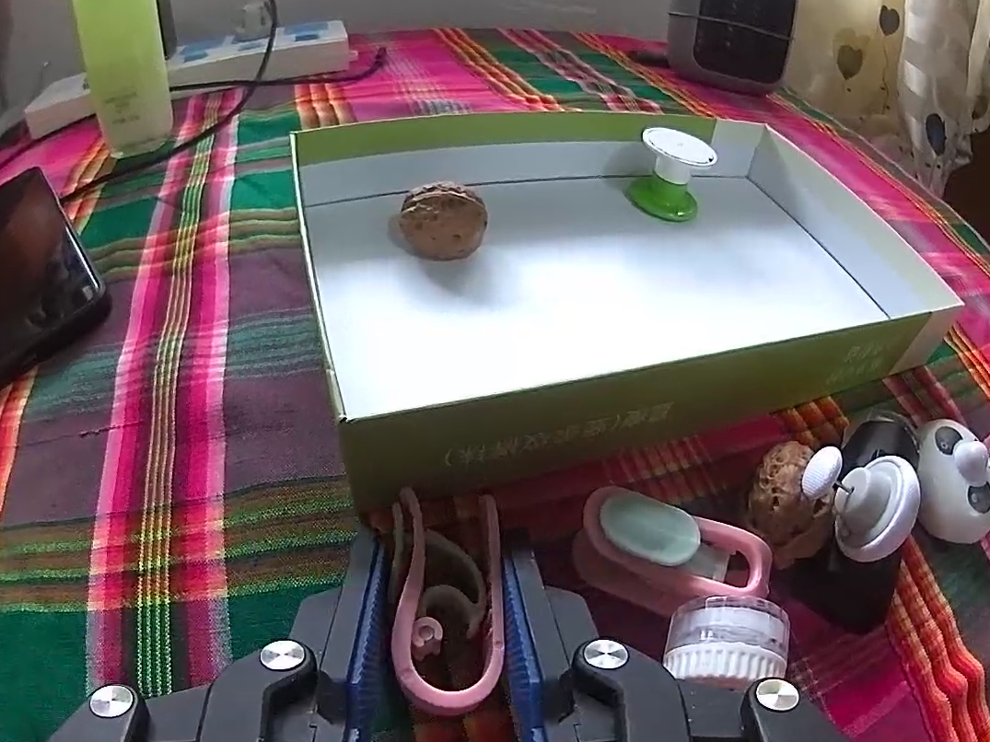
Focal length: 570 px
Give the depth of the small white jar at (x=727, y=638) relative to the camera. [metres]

0.093 metres

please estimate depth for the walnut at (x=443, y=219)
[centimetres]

18.4 centimetres

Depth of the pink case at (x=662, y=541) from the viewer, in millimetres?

109 millimetres

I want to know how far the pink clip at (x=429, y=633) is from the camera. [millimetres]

106 millimetres

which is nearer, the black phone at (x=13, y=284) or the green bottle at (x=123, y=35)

the black phone

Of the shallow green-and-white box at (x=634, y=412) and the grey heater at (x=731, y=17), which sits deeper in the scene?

the grey heater

